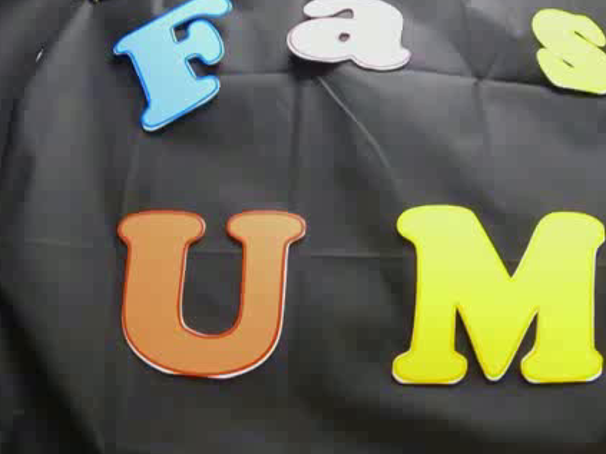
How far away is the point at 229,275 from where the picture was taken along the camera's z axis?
0.749m

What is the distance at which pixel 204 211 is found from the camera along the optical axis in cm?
79.7

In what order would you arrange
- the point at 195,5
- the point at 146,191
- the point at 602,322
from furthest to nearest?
the point at 195,5
the point at 146,191
the point at 602,322

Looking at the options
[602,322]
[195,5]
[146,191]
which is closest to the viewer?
[602,322]

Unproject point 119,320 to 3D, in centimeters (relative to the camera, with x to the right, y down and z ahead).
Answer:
(-32.4, 17.8, 74.6)

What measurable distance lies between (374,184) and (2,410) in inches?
32.55

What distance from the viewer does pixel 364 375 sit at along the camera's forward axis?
65.8cm

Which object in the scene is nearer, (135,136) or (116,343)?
(116,343)

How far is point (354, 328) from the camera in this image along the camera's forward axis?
68.8 cm

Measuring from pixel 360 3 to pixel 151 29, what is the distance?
487 millimetres

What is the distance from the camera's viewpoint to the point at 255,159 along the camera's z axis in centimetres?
82.4

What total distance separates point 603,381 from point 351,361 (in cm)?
46.2

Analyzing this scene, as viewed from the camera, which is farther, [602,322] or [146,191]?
[146,191]

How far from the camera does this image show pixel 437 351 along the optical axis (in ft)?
2.183

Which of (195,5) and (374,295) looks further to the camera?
(195,5)

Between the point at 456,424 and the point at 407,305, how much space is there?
230 mm

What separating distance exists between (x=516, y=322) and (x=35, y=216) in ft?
2.921

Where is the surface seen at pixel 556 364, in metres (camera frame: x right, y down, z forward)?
(0.430, 0.243, 0.654)

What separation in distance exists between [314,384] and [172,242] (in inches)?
14.30

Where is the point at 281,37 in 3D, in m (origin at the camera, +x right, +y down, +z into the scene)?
(-0.042, -0.470, 0.922)

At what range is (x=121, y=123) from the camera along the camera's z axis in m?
0.888

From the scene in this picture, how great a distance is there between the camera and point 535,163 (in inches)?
29.95

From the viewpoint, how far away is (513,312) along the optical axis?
2.234 feet
